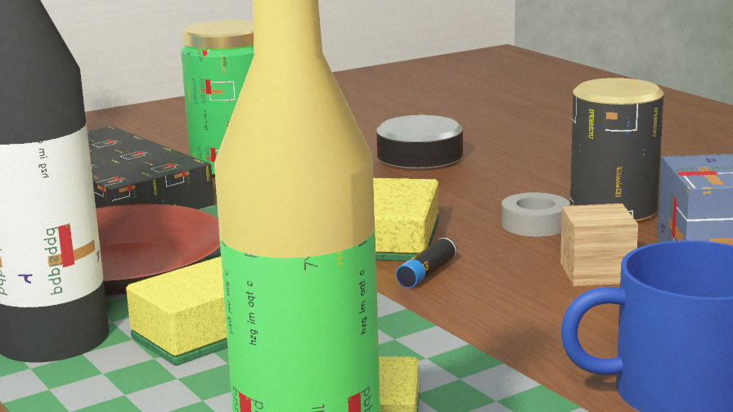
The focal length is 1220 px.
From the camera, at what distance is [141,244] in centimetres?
99.2

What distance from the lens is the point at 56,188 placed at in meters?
0.771

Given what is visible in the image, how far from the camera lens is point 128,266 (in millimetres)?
949

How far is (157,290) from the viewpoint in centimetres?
81.1

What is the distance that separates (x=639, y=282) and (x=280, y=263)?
0.242 meters

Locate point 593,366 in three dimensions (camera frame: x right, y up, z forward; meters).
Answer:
(0.136, -0.096, 0.729)

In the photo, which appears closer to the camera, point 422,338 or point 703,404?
point 703,404

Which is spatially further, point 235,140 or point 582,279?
point 582,279

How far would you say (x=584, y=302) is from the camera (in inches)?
28.15

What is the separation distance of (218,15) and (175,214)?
527 millimetres

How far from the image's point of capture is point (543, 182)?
112.9 centimetres

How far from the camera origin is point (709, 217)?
89.0 cm

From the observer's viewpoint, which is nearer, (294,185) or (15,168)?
(294,185)

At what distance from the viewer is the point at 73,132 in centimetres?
77.3

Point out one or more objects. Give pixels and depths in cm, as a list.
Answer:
- battery [425,262]: 91.1 cm
- mug [667,328]: 69.1 cm
- sponge [404,217]: 94.5 cm
- can [420,142]: 116.0 cm

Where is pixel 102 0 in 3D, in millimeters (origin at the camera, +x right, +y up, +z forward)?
(-304, 237, 1400)

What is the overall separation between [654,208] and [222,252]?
1.770ft

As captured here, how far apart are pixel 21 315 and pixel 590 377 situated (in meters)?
0.368
